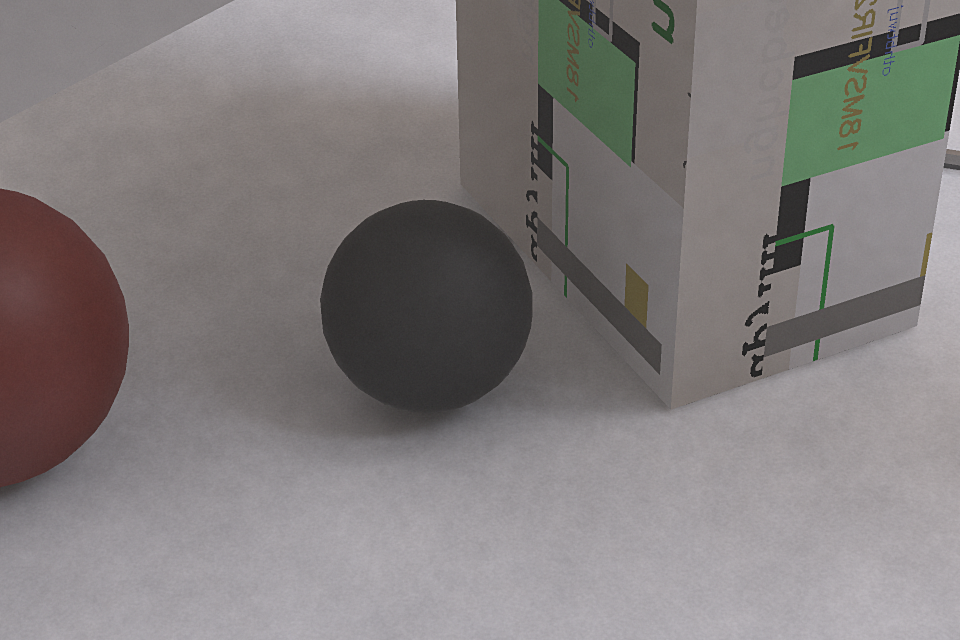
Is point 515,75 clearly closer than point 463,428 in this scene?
No

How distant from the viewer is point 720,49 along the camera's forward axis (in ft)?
1.010

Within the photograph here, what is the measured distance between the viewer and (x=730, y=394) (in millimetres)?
359

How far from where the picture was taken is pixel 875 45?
0.325 meters

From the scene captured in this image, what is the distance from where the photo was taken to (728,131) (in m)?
0.319

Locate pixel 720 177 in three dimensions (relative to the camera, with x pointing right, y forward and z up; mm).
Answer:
(45, 325, 27)

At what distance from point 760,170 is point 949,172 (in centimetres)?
11.8

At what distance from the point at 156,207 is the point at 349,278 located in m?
0.103

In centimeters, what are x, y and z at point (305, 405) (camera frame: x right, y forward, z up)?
(-3.6, 35.8, -1.8)

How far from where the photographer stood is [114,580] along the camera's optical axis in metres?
0.317

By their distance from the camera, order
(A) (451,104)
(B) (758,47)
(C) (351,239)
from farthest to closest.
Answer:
(A) (451,104), (C) (351,239), (B) (758,47)

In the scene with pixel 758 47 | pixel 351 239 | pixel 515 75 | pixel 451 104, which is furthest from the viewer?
pixel 451 104

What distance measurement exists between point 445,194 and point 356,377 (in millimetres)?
94

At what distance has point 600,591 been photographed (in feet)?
1.028

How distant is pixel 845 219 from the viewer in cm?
34.7

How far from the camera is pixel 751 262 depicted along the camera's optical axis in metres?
0.341

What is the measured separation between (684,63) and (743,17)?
13 mm

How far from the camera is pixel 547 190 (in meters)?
0.379

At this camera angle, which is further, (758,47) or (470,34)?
(470,34)

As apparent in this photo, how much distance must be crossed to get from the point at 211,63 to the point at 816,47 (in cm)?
21.3

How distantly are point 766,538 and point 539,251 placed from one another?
0.320 ft

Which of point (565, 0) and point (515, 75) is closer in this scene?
point (565, 0)

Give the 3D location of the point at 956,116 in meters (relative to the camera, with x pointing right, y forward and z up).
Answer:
(0.124, 0.450, 0.053)
